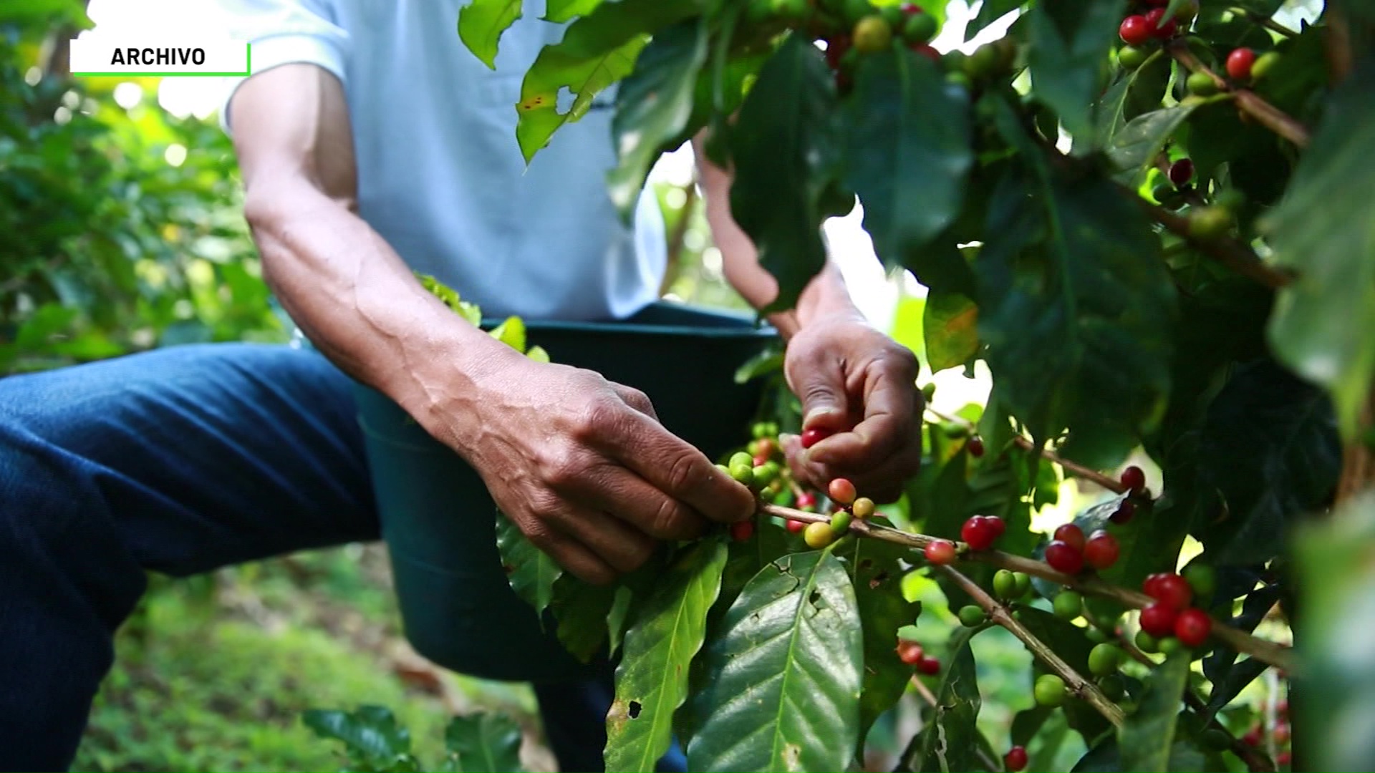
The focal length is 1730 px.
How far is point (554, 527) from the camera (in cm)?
94.7
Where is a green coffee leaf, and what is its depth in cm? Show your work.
Position in the image: (785, 165)
Endpoints: (780, 308), (790, 36)
Apparent span = √((790 - 780)² + (308 - 36)²) = 272 px
Physical span ≈ 11.6 cm
Distance = focal length · physical span / apparent span = 1730 · 11.6 / 272 = 73.8 cm
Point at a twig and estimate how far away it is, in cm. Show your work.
Position in the image: (1056, 577)
Endpoints: (763, 502), (1291, 655)
Apparent span = √((1291 - 763)² + (655 - 502)²) = 550 px
Physical span ≈ 25.4 cm
Distance = focal length · physical span / apparent span = 1730 · 25.4 / 550 = 79.9 cm
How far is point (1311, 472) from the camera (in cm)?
77.8
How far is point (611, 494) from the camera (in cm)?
91.5
